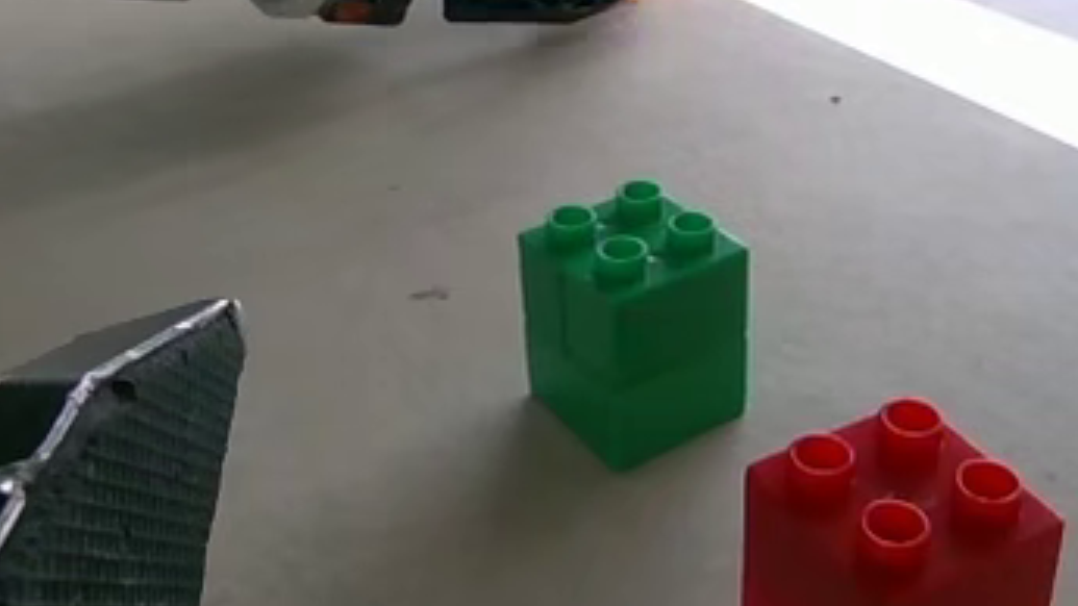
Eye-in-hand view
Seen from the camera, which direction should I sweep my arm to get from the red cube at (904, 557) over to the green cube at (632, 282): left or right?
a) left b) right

a

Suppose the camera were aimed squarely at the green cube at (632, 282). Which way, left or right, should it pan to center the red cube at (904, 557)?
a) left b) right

b

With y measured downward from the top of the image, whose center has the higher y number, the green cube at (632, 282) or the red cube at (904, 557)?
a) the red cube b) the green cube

a

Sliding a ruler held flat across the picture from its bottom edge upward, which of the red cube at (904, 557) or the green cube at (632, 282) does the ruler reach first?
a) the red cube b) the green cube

a

